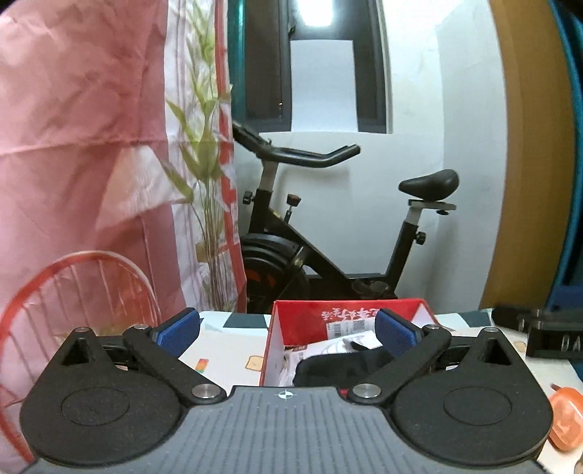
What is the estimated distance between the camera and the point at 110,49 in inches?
10.54

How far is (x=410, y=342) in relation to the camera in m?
0.096

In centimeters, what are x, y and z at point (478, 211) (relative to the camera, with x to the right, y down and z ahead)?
(70.1, -12.5, 80.8)

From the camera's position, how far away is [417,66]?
0.961 metres

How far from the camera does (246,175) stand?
1.203 metres

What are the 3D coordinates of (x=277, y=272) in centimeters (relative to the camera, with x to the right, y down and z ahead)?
(-3.5, 10.4, 107.2)

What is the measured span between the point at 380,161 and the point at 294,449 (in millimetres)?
1271

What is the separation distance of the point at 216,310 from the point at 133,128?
0.571m

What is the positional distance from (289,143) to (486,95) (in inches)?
34.69

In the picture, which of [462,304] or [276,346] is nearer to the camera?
[276,346]

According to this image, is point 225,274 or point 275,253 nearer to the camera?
point 225,274

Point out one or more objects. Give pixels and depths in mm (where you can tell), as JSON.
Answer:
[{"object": "pink curtain", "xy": [80, 146], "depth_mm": 269}, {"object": "red wire chair", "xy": [73, 288]}, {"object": "patterned tablecloth", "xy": [226, 350], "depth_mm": 554}, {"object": "red box", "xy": [279, 339]}, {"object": "exercise bike", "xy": [316, 257], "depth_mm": 1062}]

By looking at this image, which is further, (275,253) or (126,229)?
(275,253)

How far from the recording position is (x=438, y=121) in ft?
3.406

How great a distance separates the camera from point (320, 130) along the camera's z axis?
1.254 meters

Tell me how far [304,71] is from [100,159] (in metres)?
1.217

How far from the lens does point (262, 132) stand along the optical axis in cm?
127.6

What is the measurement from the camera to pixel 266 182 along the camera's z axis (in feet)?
3.233
